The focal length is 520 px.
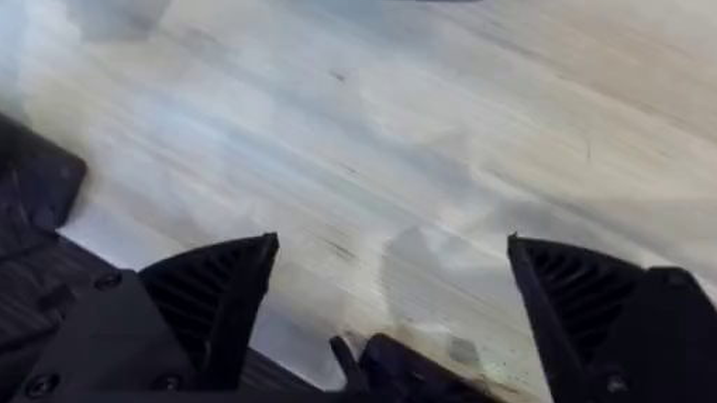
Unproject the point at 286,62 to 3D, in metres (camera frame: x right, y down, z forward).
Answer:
(-0.059, -0.116, 0.433)

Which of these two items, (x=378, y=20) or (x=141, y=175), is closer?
(x=378, y=20)

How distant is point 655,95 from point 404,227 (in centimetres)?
21.0

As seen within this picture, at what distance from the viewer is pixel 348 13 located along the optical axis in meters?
0.419

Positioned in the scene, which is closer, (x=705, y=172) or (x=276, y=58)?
(x=705, y=172)

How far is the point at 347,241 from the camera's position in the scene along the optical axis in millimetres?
426

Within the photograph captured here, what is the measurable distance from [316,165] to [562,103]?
0.655ft

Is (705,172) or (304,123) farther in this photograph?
(304,123)

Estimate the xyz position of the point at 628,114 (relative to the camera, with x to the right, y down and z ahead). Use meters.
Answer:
(0.199, -0.064, 0.368)

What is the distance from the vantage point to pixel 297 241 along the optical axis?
436 mm

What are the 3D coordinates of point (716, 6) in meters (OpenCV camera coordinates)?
(0.254, -0.139, 0.351)

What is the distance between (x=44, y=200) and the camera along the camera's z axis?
48.4 cm

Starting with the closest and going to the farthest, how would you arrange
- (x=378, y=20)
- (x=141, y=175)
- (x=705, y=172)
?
(x=705, y=172) → (x=378, y=20) → (x=141, y=175)

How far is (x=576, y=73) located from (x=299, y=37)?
222 mm

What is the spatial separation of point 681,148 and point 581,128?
2.79 inches

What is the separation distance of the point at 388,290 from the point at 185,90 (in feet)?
0.806

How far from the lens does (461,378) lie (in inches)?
15.95

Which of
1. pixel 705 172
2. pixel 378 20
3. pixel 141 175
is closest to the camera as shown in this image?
pixel 705 172

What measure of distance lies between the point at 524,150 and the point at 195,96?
11.06 inches

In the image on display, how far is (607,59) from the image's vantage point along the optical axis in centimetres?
37.1

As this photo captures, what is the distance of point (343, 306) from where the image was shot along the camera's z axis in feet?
1.407

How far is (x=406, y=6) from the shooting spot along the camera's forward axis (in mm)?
406

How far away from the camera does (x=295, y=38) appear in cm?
43.0
